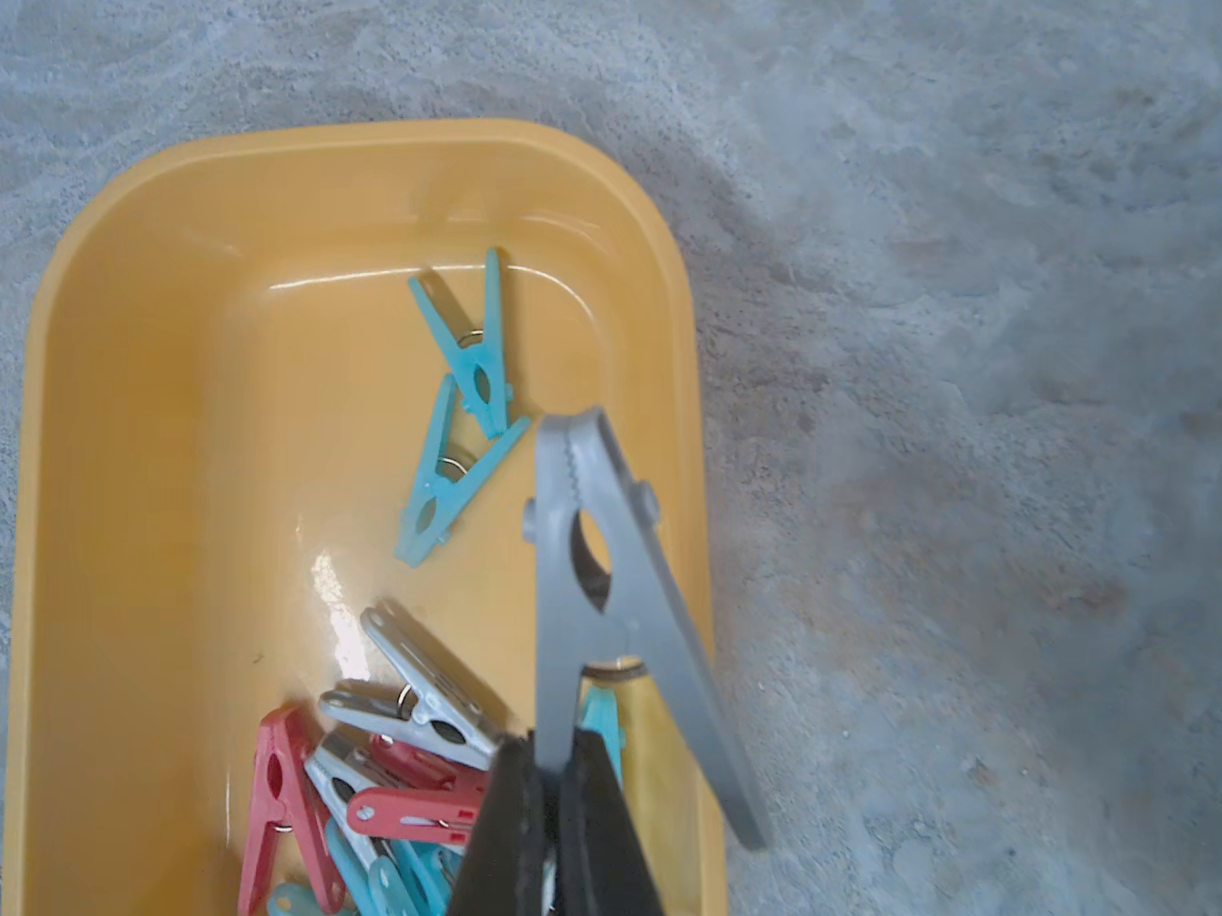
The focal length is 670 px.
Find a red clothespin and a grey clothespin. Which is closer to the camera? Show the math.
Red clothespin: at (286, 806), depth ≈ 20.2 cm
Grey clothespin: at (599, 635), depth ≈ 8.7 cm
Compare the depths: 8.7 < 20.2
Answer: grey clothespin
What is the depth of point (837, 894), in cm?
20.2
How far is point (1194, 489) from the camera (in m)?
0.208
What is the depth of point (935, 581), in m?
0.210
